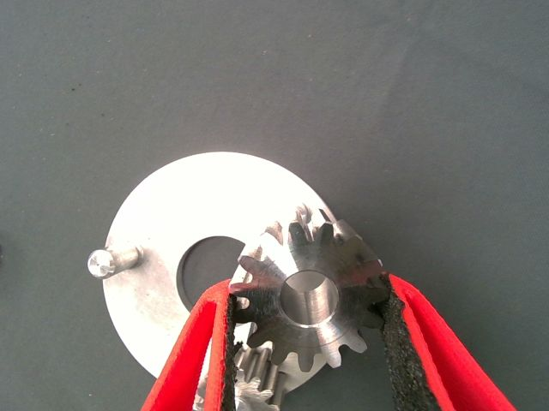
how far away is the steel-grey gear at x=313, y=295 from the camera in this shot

9 centimeters

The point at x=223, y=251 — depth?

18 centimeters

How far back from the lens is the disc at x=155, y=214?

18 centimeters

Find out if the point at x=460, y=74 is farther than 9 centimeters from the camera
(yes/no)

yes

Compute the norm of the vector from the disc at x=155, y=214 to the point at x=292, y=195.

7 centimeters

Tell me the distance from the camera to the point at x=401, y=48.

16 centimeters

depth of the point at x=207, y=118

17 centimeters

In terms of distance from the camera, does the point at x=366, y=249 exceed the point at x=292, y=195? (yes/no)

no

